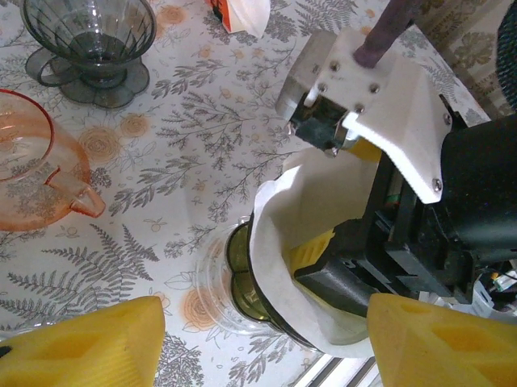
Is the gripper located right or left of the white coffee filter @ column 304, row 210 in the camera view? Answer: left
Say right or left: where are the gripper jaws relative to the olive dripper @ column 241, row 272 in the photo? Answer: right
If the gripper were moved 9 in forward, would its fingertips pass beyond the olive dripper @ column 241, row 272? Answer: yes
